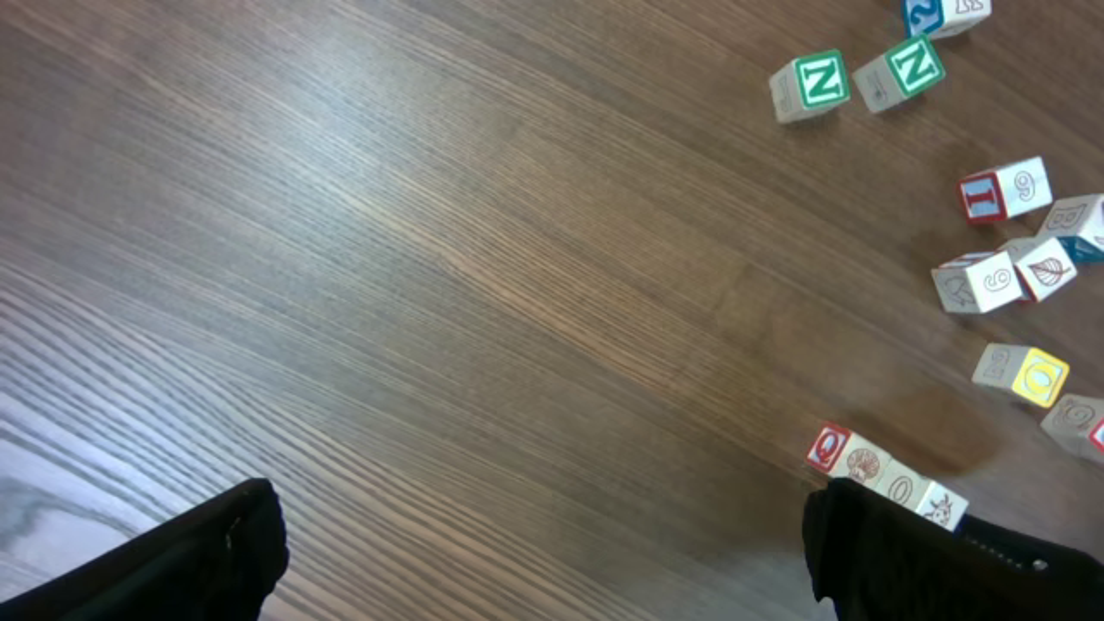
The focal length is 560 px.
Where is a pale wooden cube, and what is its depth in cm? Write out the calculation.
Pixel: (975, 278)
Edge pixels: (967, 254), (986, 311)
Size in the image = √((986 - 967)² + (311 - 254)²) = 60 px
Actual size ≈ 3.6 cm
Depth = focal length · actual size / size in the image = 560 · 3.6 / 60 = 33.6 cm
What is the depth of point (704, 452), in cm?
35.3
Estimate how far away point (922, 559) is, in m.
0.070
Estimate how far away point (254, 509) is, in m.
0.087
